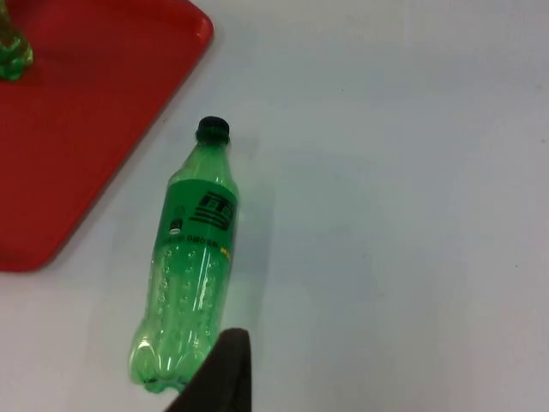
The spot at 263,289 — depth? Round it.
Answer:
43 cm.
Can you tell how far the spot at 78,142 is from the camera? Round it.
Answer:
51 cm.
Check which of the spot at 233,24 and the spot at 224,208 is farther from the camera.
Answer:
The spot at 233,24.
Looking at this photo, what's the depth of the spot at 320,45? Round it.
Answer:
59 cm.
Estimate the camera's range to the spot at 69,235. Round it.
Answer:
46 cm.
